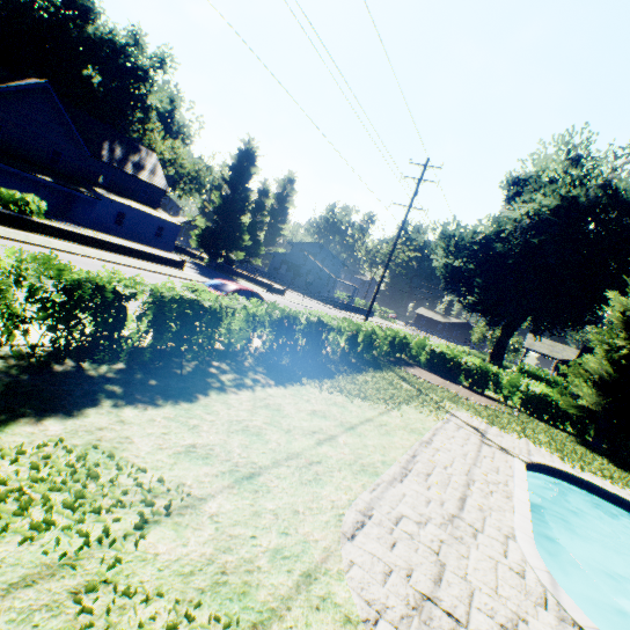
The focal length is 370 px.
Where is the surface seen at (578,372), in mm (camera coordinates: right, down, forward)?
(13991, 3029, 20087)

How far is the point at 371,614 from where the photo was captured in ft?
12.9

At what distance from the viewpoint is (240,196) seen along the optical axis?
145 ft

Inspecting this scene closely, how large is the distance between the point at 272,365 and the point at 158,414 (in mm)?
5684

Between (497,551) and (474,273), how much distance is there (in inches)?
1404

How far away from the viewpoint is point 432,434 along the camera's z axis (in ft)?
36.0

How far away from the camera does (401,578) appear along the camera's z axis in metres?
4.62

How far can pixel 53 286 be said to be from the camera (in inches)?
227

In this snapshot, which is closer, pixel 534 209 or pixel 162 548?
pixel 162 548

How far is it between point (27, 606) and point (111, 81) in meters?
63.7

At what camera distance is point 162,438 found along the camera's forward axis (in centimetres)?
559

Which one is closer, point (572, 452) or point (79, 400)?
point (79, 400)

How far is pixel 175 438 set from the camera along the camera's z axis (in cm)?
572

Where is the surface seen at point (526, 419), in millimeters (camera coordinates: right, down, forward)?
(10845, 5371, 19428)

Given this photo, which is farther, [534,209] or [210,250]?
[210,250]

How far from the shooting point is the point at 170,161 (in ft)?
171

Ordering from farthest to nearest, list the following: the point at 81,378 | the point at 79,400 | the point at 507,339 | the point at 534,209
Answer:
the point at 507,339 > the point at 534,209 > the point at 81,378 > the point at 79,400

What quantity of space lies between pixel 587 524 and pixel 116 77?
65067 millimetres

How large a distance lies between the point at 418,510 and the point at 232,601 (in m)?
3.92

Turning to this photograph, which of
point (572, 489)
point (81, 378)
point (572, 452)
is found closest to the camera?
point (81, 378)

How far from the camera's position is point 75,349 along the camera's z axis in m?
6.34

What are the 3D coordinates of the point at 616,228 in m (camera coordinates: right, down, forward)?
(27.76, -7.98, 34.52)

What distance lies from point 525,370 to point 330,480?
5101cm
